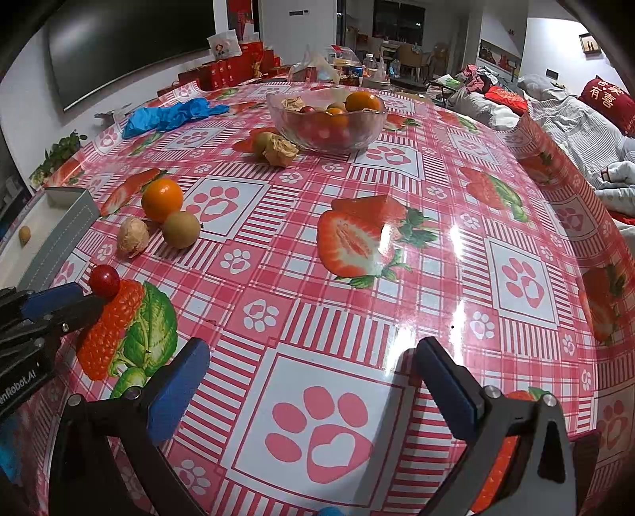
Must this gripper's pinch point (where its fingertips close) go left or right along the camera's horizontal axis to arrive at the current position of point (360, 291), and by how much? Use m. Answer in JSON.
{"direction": "right", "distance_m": 0.026}

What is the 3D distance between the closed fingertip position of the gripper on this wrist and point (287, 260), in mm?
49

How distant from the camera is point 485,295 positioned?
5.09 inches

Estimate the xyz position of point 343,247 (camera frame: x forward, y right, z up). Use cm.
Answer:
(15.1, 2.0, 1.5)

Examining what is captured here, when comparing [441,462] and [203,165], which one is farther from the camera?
[203,165]

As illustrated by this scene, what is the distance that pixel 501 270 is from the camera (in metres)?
0.140

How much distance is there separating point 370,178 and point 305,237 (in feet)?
0.296

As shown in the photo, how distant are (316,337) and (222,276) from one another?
2.61 inches

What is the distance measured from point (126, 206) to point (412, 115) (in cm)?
42.8

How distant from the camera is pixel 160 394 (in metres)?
0.063

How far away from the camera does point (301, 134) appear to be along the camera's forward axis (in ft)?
0.673

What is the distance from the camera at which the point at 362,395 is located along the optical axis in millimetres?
100

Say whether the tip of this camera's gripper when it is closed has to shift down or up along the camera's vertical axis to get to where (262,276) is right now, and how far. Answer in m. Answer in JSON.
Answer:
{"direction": "up", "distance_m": 0.034}

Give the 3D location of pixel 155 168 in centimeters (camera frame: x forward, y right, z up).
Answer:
(22.9, -18.6, 12.3)

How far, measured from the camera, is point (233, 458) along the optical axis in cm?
8.2

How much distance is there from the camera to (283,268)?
0.143m

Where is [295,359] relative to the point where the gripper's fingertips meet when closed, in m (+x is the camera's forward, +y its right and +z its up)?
(-0.018, -0.008, -0.006)

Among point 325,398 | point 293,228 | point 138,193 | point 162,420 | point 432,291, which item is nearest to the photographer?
point 162,420

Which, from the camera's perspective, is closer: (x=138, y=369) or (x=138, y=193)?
(x=138, y=369)

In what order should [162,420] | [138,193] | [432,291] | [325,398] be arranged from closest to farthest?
[162,420] < [325,398] < [432,291] < [138,193]

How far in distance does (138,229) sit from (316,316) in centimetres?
14.0

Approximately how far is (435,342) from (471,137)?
385 millimetres

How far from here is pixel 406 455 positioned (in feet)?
0.267

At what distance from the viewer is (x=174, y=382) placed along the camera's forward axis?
0.073 m

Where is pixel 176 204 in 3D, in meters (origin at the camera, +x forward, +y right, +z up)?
(0.161, -0.102, 0.051)

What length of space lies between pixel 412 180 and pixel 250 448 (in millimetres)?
231

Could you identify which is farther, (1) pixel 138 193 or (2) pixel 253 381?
(1) pixel 138 193
